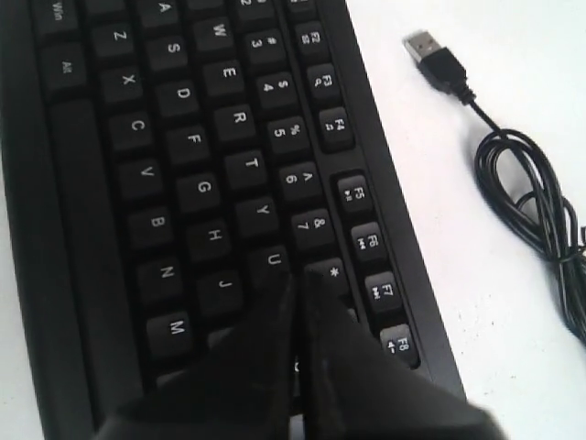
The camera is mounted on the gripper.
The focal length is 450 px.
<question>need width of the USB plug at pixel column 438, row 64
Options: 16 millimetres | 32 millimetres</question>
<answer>16 millimetres</answer>
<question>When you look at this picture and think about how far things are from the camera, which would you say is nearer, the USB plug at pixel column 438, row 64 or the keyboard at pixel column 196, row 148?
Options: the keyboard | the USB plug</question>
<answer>the keyboard</answer>
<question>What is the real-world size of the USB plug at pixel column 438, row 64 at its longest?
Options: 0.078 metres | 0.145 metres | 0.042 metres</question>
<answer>0.042 metres</answer>
